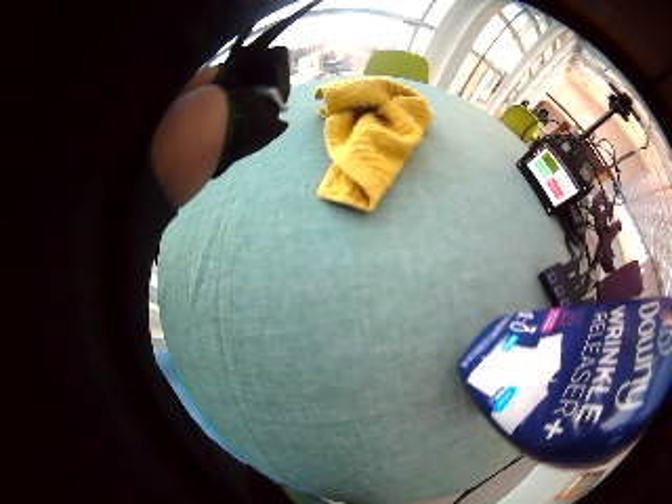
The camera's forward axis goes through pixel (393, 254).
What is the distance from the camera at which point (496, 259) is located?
0.16m

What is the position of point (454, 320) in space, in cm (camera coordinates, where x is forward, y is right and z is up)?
(13.1, 5.0, -5.5)

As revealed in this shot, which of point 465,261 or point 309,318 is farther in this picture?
point 465,261

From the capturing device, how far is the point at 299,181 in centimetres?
13.3

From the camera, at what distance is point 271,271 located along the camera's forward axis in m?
0.10

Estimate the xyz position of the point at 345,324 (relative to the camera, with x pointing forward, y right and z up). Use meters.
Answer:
(0.109, -0.033, -0.048)

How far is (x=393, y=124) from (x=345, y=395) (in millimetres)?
249

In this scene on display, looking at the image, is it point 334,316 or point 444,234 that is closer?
point 334,316

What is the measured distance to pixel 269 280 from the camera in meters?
0.10

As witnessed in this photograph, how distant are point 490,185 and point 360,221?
184 mm

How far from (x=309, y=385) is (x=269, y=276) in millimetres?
84

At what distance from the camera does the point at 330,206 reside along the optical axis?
0.433 ft

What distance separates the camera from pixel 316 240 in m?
0.12

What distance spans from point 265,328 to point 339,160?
13.8 cm

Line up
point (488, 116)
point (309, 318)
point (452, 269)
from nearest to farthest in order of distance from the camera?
point (309, 318), point (452, 269), point (488, 116)

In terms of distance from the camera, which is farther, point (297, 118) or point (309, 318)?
point (297, 118)

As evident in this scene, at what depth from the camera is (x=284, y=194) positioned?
0.413 feet

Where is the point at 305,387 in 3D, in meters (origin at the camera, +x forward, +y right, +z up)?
(0.087, -0.063, -0.095)

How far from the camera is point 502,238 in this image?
17.3cm

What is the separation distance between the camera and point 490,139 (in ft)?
0.88

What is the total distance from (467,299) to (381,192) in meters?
0.12

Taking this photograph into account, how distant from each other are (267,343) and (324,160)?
0.545 feet

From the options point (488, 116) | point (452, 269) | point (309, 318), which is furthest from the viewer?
point (488, 116)
